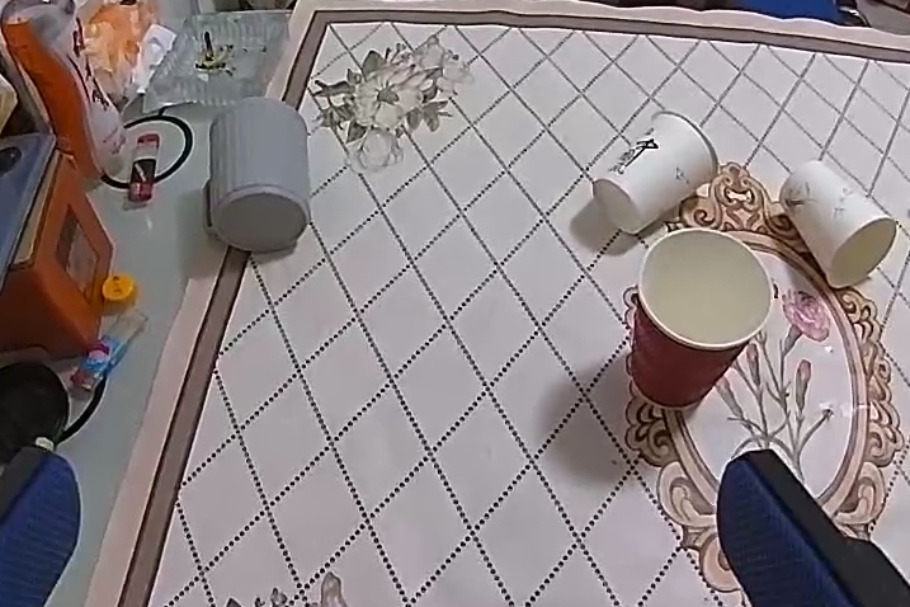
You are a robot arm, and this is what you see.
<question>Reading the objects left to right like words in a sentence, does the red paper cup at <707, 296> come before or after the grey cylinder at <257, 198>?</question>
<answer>After.</answer>
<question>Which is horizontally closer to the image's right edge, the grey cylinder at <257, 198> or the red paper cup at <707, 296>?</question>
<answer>The red paper cup.</answer>
